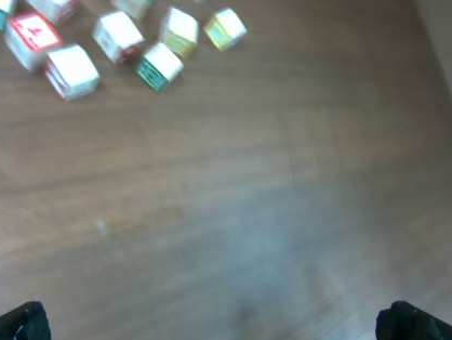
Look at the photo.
Question: Give your best guess for how wide the baseball cube at (159,66) is. Give it in meters. Round it. Return JSON.
Answer: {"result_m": 0.04}

Question: Find the distance between the baseball cube at (159,66) and the camera. Give it in meters. Round it. Return JSON.
Answer: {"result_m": 0.35}

